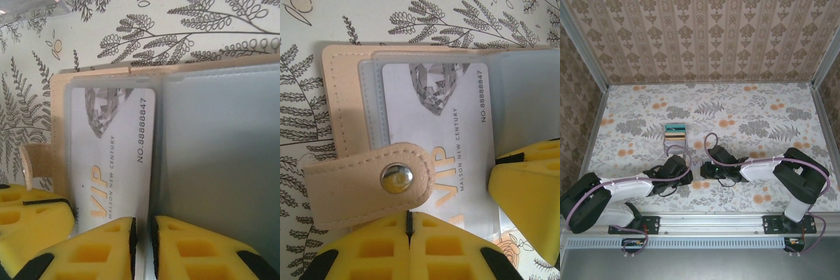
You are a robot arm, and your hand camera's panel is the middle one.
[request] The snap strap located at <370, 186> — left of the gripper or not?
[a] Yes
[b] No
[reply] a
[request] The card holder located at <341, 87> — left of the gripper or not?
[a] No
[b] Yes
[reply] b
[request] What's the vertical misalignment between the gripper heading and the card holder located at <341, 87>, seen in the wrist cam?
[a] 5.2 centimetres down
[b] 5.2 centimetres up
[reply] b
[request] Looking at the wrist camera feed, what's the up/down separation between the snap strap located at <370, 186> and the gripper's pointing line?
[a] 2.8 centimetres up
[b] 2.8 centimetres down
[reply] a
